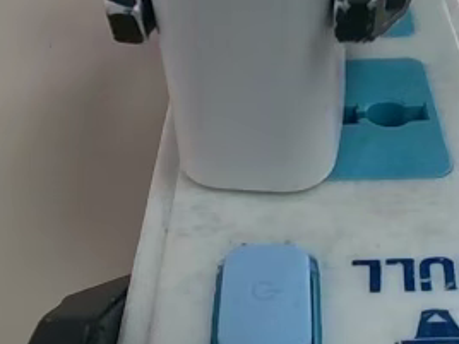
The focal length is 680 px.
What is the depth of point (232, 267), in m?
0.085
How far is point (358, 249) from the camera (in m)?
0.091
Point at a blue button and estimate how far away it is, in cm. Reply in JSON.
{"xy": [264, 298], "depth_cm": 8.1}
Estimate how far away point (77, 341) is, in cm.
7.7
